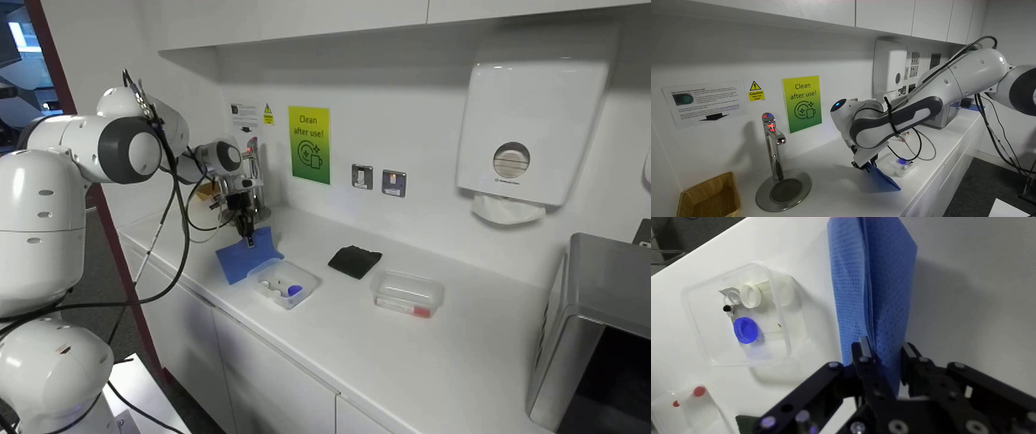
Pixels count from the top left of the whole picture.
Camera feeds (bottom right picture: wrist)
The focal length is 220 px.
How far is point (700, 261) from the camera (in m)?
0.328
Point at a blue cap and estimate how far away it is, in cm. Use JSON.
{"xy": [746, 330], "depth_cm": 30.7}
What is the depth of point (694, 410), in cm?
45.0
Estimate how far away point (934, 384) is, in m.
0.099
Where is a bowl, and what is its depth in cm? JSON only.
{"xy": [714, 337], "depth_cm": 36.5}
